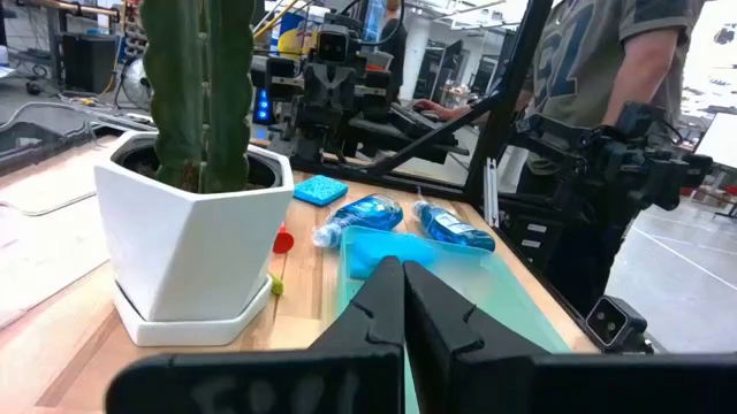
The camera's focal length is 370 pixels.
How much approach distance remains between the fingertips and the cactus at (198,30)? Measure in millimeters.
149
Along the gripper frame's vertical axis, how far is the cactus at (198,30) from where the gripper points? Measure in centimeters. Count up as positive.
8.1
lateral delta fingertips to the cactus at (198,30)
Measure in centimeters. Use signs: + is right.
-11.5
